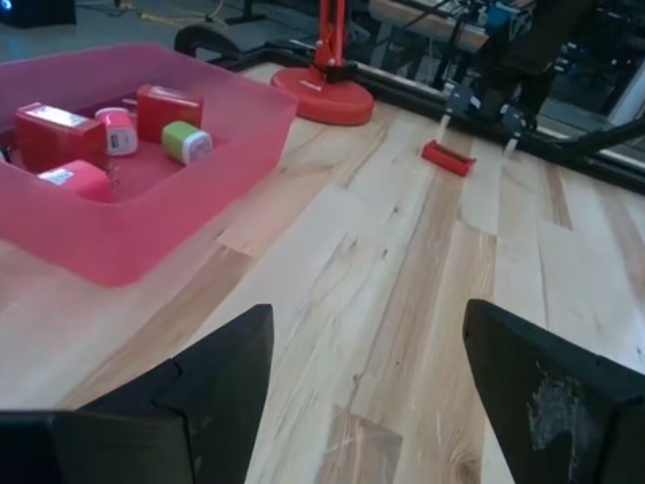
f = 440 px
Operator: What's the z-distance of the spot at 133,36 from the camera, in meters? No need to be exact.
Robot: 3.60 meters
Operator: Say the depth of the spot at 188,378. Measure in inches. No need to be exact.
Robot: 3 inches
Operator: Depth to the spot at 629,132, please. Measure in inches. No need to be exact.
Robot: 24 inches
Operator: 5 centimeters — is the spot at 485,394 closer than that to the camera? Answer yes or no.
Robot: no
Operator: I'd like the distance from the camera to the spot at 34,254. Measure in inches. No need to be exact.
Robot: 11 inches
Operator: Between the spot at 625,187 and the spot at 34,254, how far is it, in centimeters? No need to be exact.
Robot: 75 centimeters
